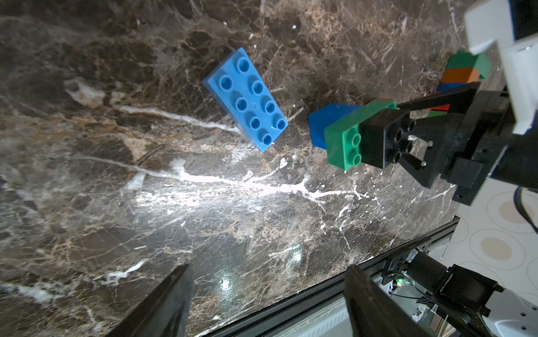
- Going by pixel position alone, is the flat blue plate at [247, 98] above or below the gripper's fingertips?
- above
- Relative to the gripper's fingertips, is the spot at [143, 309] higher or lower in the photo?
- lower
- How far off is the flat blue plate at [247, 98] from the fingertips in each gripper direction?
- 0.5 inches left / 2.7 inches up / 3.1 inches forward
